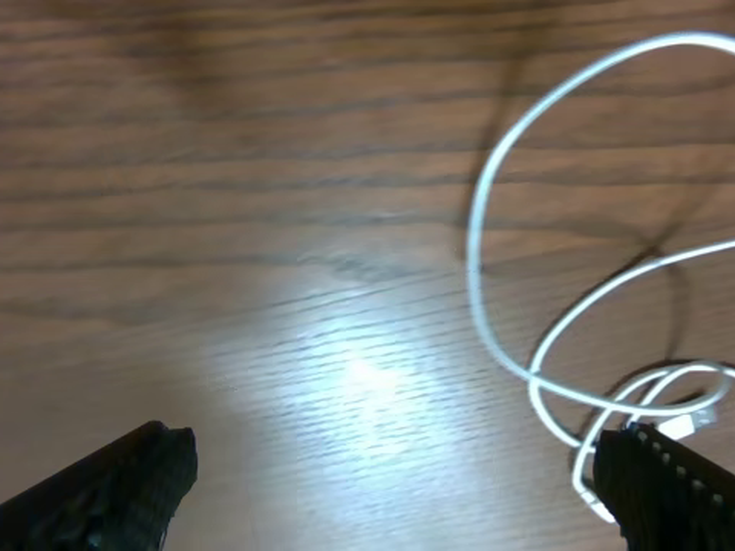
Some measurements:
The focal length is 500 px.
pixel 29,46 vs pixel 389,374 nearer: pixel 29,46
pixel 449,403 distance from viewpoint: 20.9 centimeters
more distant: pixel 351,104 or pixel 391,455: pixel 391,455
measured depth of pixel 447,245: 18.2 centimeters
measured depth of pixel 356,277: 18.4 centimeters
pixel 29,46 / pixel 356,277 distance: 12.0 centimeters
